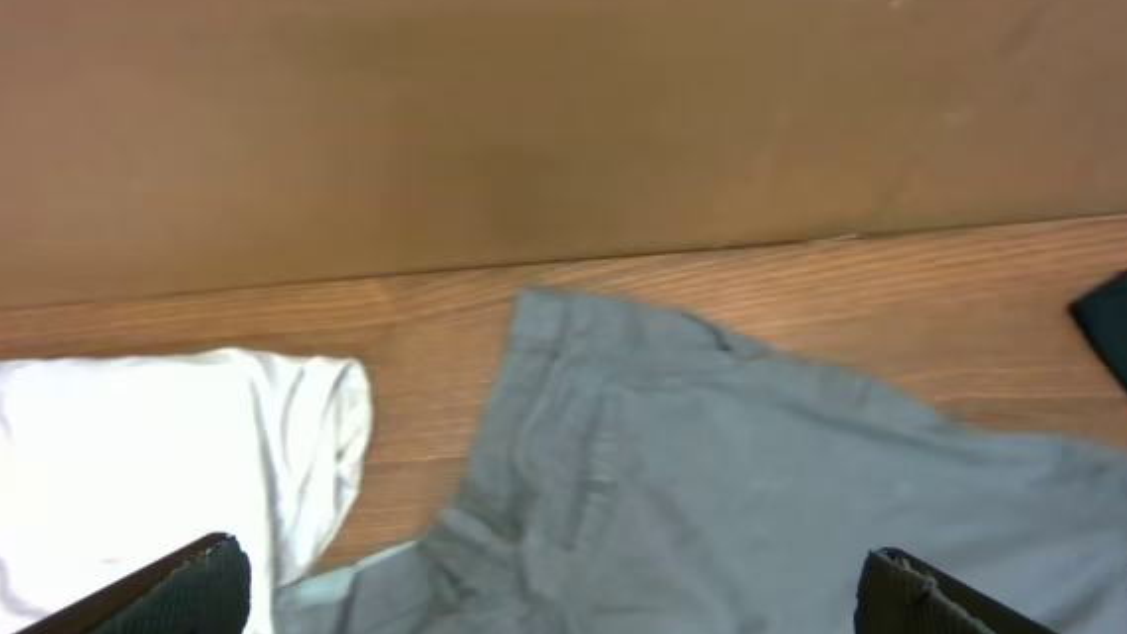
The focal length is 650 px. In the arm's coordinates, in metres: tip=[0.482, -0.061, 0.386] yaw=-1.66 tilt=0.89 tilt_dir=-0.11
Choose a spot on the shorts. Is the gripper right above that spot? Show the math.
Shorts: pixel (753, 504)
Going straight down, the gripper lands at: (538, 626)
Offset right in the image ~ 0.161 m
Offset up in the image ~ 0.087 m
Image right, in the arm's axes = (cos(yaw), sin(yaw)) = (cos(-1.66), sin(-1.66)) = (-0.089, -0.996)
Image up, in the arm's axes = (-sin(yaw), cos(yaw)) = (0.996, -0.089)
Move = offset right * image right + offset up * image up = 0.161 * (-0.089, -0.996) + 0.087 * (0.996, -0.089) = (0.072, -0.168) m
Goal = tip + move = (0.482, -0.061) + (0.072, -0.168) = (0.554, -0.229) m
Length of the move = sqrt(0.072**2 + (-0.168)**2) = 0.183 m
Lined up (within 0.02 m)? 0.183 >= 0.02, so no
